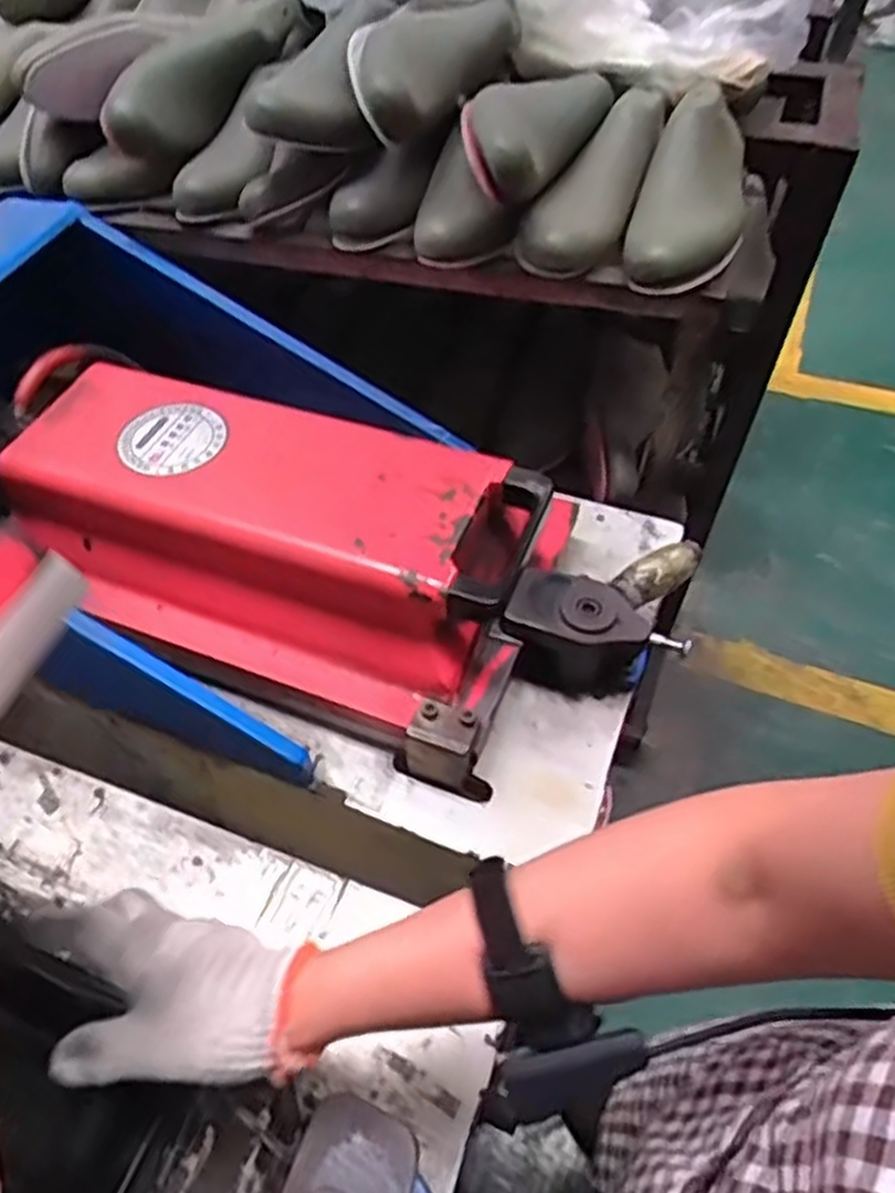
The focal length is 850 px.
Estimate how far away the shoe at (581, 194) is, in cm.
74.4
